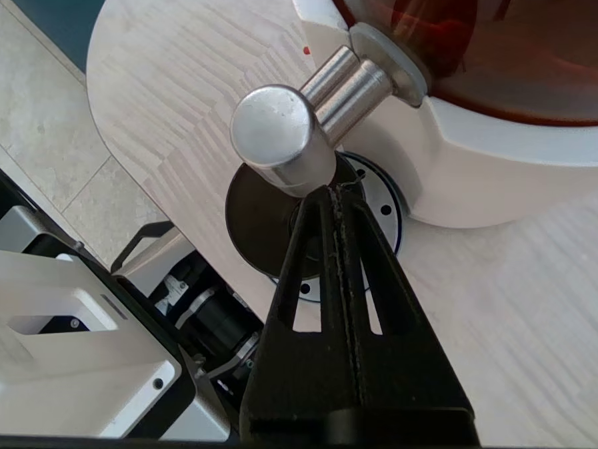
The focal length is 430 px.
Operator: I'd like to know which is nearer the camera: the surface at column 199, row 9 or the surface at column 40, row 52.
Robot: surface at column 199, row 9
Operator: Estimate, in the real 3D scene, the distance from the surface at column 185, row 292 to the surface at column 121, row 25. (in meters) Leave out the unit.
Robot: 0.653
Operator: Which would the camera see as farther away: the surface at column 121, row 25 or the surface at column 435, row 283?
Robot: surface at column 121, row 25
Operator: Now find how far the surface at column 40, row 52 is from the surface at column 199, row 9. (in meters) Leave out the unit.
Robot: 1.274
